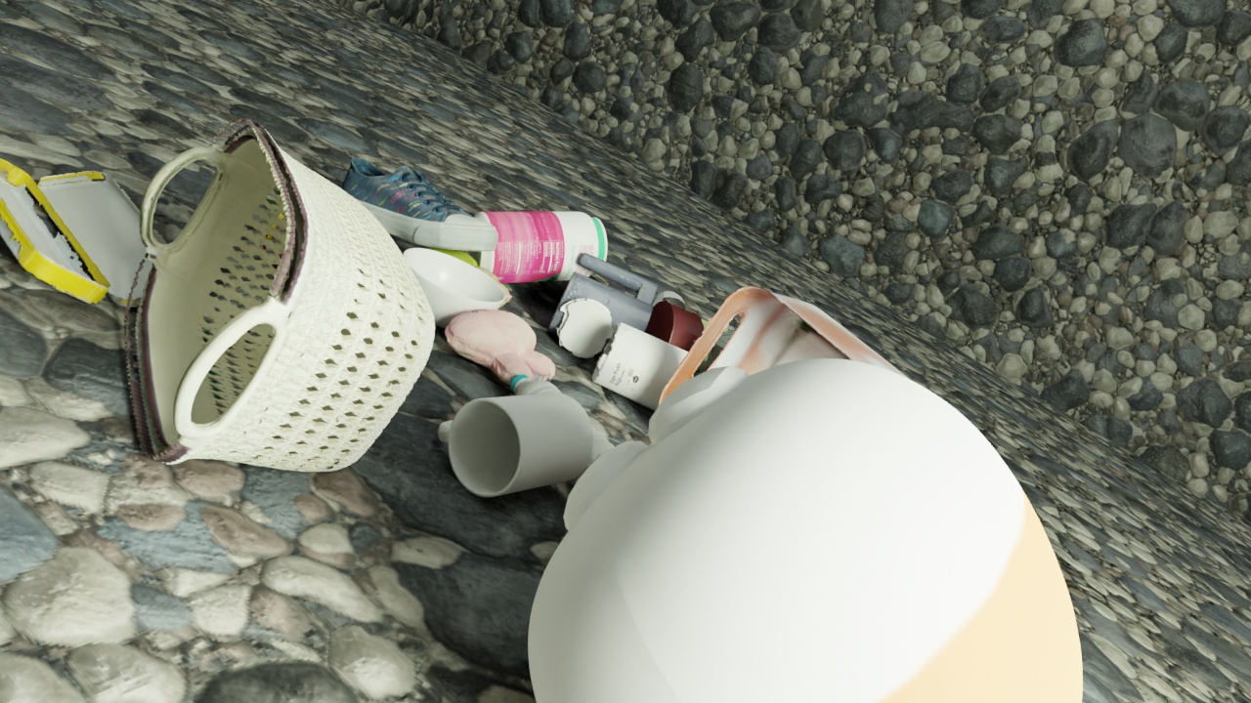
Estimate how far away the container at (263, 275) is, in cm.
60.3
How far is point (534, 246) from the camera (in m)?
1.088
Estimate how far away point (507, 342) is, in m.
0.863
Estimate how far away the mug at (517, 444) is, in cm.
71.2
